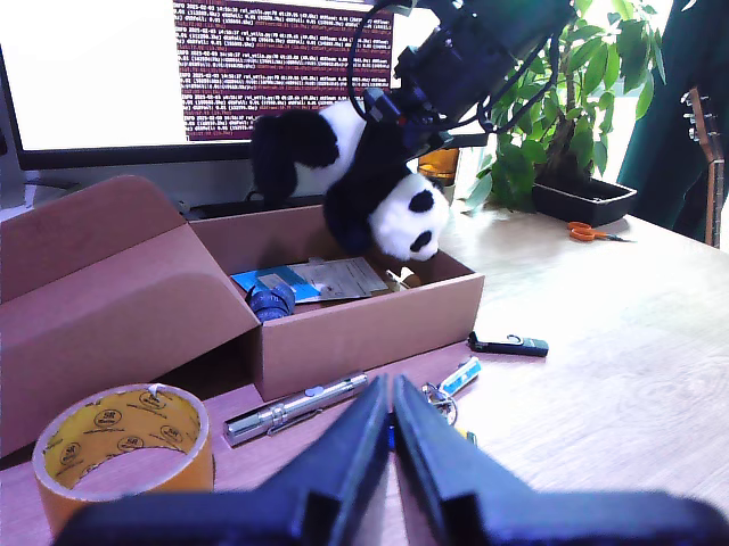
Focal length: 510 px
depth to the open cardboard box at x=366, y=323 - 391 millimetres
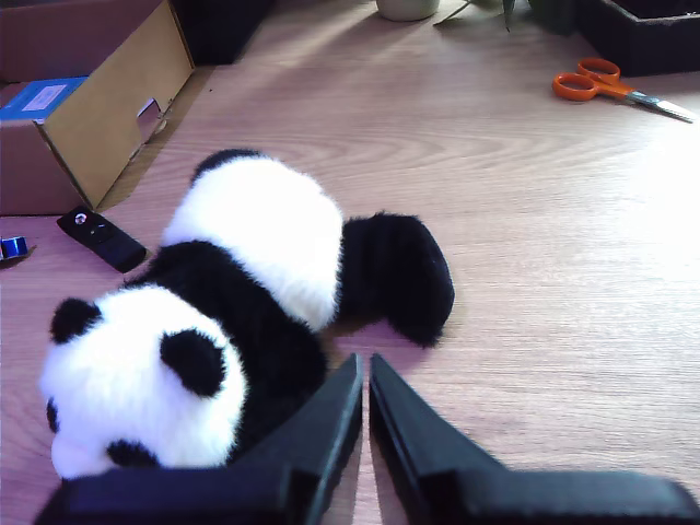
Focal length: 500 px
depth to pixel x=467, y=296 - 239 millimetres
